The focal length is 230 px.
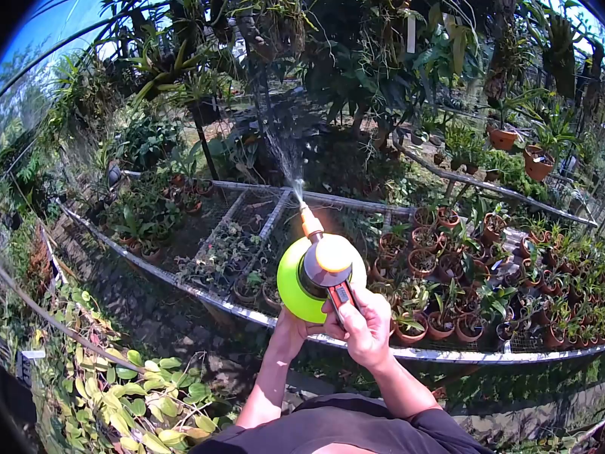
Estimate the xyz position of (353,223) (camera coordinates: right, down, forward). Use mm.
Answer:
(339, -27, 1536)

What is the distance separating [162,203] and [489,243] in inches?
81.18

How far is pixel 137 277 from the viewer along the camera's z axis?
5.812 feet

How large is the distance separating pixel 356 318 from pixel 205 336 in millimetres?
1569

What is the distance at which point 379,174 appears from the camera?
2297 mm

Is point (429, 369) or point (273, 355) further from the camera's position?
point (429, 369)

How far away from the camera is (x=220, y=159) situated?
257.9 centimetres

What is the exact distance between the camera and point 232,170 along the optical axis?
96.19 inches

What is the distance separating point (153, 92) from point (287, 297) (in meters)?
0.748

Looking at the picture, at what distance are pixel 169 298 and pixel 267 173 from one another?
1.399 metres

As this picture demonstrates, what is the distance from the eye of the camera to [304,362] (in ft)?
4.199

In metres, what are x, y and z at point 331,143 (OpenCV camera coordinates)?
(0.296, -0.873, 2.313)

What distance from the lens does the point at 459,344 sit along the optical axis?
761 mm

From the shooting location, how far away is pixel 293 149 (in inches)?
83.27

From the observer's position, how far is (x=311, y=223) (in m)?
0.263

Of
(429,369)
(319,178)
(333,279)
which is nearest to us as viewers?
(333,279)

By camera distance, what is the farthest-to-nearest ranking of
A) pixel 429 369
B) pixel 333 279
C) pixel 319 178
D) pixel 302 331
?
pixel 319 178 > pixel 429 369 > pixel 302 331 > pixel 333 279

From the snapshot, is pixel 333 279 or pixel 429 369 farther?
pixel 429 369

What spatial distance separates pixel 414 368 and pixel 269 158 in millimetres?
2058

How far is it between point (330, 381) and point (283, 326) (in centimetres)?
117.5

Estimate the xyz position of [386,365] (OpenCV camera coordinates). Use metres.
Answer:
(0.105, 0.177, 0.245)

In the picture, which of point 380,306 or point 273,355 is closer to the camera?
point 380,306

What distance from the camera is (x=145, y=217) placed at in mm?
1389
